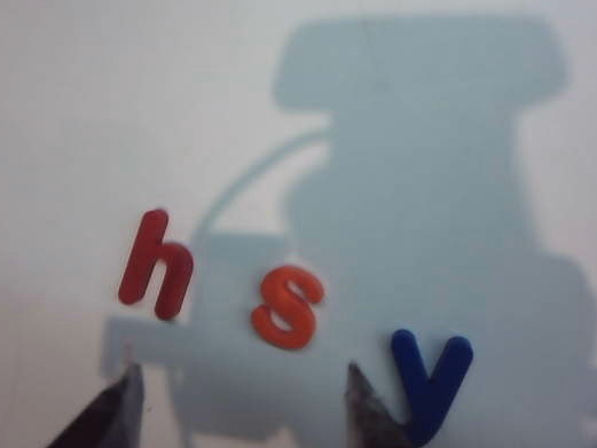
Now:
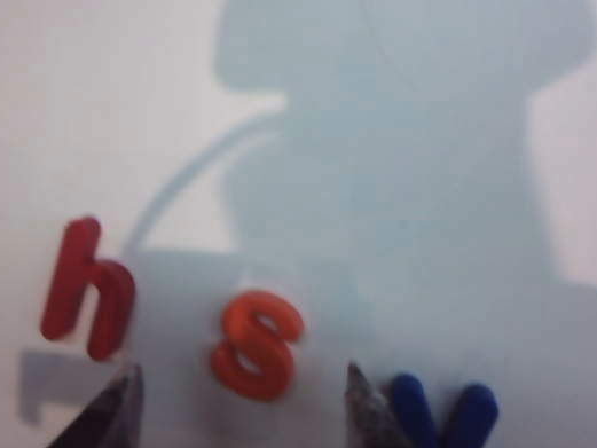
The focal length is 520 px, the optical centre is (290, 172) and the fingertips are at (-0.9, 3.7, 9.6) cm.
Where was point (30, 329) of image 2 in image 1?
[111, 296]
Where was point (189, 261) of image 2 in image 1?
[237, 244]
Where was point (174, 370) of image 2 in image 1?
[223, 327]
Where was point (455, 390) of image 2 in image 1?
[441, 340]
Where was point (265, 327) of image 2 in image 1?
[294, 294]
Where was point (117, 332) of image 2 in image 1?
[179, 299]
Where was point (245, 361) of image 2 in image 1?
[278, 320]
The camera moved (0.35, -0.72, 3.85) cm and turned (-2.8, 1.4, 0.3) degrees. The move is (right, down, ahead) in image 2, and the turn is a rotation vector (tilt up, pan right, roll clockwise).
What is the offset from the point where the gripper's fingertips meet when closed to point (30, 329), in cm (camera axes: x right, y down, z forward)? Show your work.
In image 1: (111, 296)
Lens distortion: small
Corrected for the turn = (111, 296) rotated by (2.8, -1.4, -0.3) degrees = (99, 271)
Parallax in x = 99 - 30 = 69 px
Pixels from centre = 99 - 290 = -191 px
Depth = (focal length * move right - pixels from centre * move ahead) / parallax = (520 * 0.35 - (-191) * 3.85) / 69 = (182 - (-735.35)) / 69 = 917.35 / 69 = 13.3 cm
Right of the camera = (x - centre x) * depth / focal length = (30 - 290) * 13.3 / 520 = -6.7 cm
Down from the camera = (y - centre y) * depth / focal length = (329 - 172) * 13.3 / 520 = 4.0 cm
Offset = (right, down, depth) - fingertips = (-6.7, 4.0, 13.3) - (-0.9, 3.7, 9.6) = (-5.8, 0.3, 3.7) cm
Between the fingers? no
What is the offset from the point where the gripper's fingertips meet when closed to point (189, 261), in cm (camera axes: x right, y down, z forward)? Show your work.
In image 1: (237, 244)
Lens distortion: small
Corrected for the turn = (237, 244) rotated by (2.8, -1.4, -0.3) degrees = (225, 219)
Parallax in y = 219 - 261 = -42 px
Pixels from centre = 219 - 172 = 47 px
Depth = (focal length * move down - pixels from centre * move ahead) / parallax = (520 * (-0.72) - 47 * 3.85) / (-42) = (-374.4 - 180.95) / (-42) = -555.35 / (-42) = 13.2 cm
Right of the camera = (x - centre x) * depth / focal length = (189 - 290) * 13.2 / 520 = -2.6 cm
Down from the camera = (y - centre y) * depth / focal length = (261 - 172) * 13.2 / 520 = 2.3 cm
Offset = (right, down, depth) - fingertips = (-2.6, 2.3, 13.2) - (-0.9, 3.7, 9.6) = (-1.7, -1.4, 3.6) cm
Between the fingers? no
